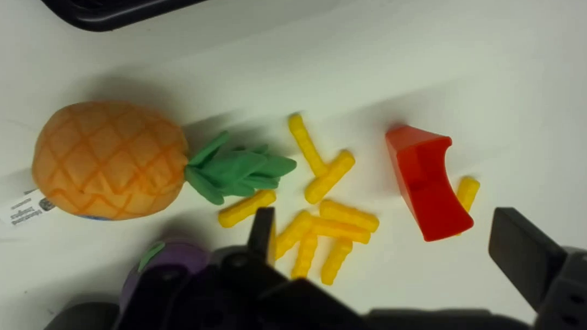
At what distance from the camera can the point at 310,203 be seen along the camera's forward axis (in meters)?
0.34

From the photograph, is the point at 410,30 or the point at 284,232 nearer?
the point at 410,30

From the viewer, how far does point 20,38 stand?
299 mm

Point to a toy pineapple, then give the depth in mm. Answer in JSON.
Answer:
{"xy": [111, 160], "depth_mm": 251}

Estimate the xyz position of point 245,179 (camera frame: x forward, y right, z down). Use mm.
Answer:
(288, -35, 11)

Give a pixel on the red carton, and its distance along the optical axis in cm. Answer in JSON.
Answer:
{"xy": [425, 188], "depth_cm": 31.6}

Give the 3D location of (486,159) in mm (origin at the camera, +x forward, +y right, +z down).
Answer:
(340, 167, -4)

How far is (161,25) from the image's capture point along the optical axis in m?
0.30

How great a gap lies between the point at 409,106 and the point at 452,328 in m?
0.26

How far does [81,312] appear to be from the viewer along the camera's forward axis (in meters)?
0.35

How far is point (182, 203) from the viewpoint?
0.34 m

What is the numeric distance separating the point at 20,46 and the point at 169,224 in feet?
0.57

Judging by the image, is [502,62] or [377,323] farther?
[502,62]

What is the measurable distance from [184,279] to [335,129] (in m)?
0.24

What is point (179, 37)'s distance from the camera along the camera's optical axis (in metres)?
0.30

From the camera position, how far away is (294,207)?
34.7cm

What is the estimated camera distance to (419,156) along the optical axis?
1.054 feet

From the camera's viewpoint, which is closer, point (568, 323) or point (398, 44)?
point (568, 323)

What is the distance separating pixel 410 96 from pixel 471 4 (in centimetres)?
8.0
